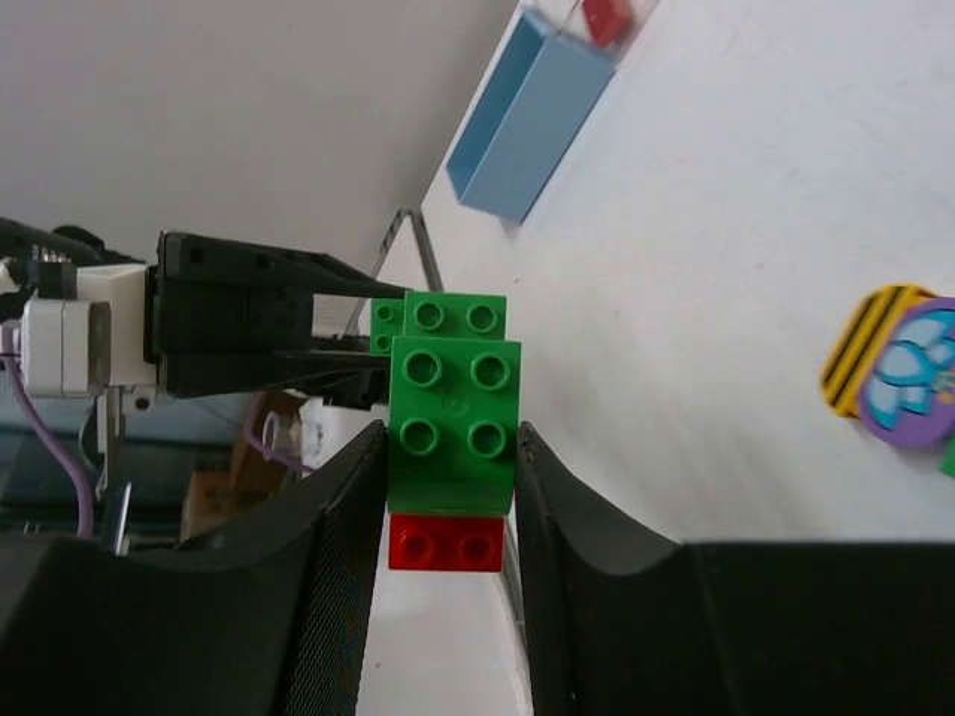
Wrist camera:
Input: Order the green slab seen at (385,309) and the green brick seen at (455,387) by distance to the camera: which is closest?
Output: the green brick
Input: Please, the length of the light blue box seen at (548,81)? I need it in centimetres.
Output: 16.6 cm
Input: Estimate how far from the lens the light blue box seen at (548,81) is. I need it in centimetres.
Output: 49.0 cm
Input: Can you estimate how far the green slab seen at (385,309) is from the light blue box seen at (548,81)? I need it in centimetres.
Output: 30.8 cm
